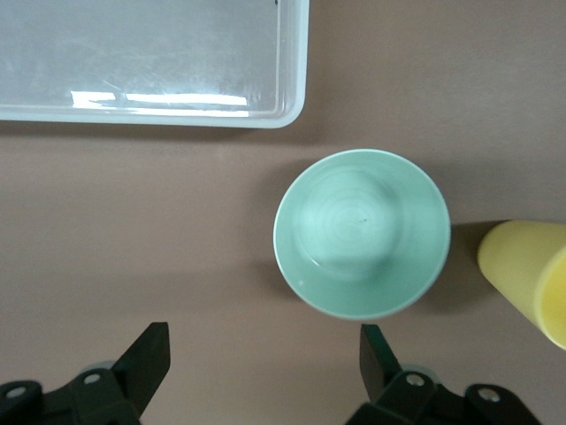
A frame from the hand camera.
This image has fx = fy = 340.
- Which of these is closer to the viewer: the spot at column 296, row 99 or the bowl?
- the spot at column 296, row 99
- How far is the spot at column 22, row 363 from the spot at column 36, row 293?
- 7.1 cm
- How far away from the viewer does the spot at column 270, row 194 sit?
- 27.7 cm
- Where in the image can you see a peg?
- not visible
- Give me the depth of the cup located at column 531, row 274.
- 21.1 cm
